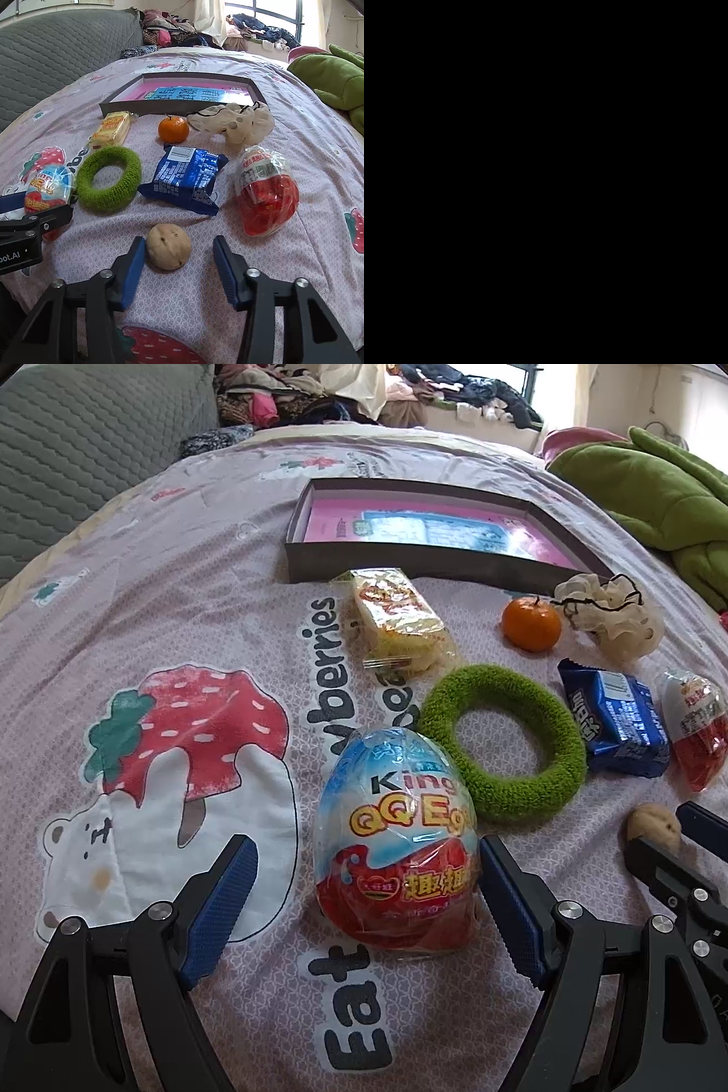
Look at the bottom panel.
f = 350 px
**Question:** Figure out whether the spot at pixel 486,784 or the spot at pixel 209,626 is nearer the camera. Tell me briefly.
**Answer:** The spot at pixel 486,784, it seems.

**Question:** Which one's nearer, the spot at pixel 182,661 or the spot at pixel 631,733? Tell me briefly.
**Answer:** It looks like the spot at pixel 631,733 is nearer.

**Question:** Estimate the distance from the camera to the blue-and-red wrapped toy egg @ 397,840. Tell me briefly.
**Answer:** 86 millimeters or so.

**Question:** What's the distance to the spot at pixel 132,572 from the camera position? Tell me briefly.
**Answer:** Roughly 253 millimeters from the viewpoint.

